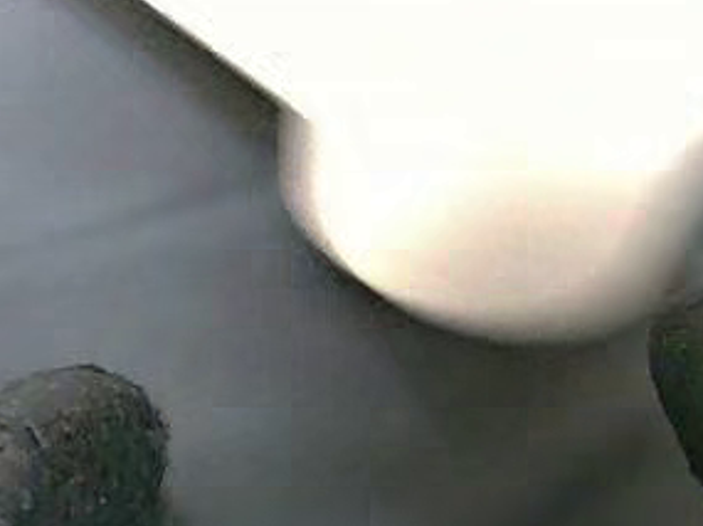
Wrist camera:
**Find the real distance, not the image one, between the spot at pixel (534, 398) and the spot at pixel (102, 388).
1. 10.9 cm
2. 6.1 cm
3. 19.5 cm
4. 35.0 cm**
2

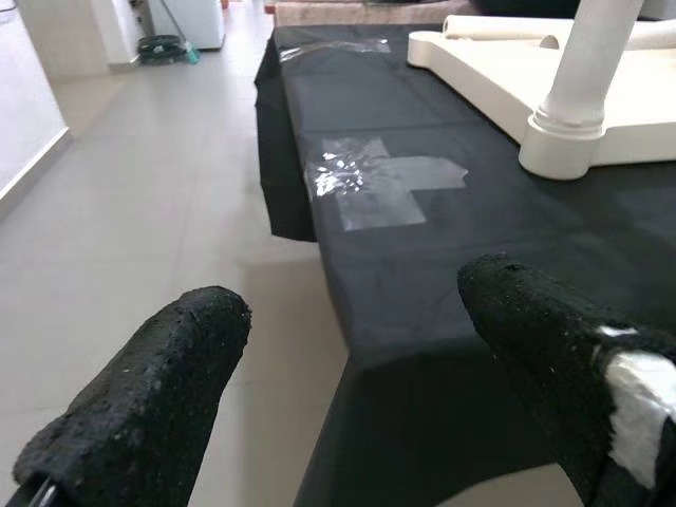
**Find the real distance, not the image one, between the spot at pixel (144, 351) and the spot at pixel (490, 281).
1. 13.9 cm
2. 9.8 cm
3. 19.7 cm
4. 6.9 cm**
4

